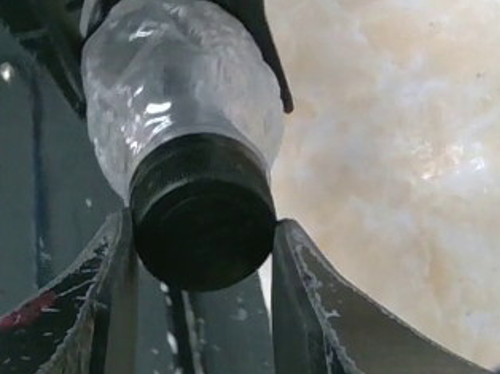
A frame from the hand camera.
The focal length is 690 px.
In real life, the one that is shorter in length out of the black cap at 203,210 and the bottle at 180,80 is the black cap.
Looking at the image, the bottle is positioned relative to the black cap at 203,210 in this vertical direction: up.
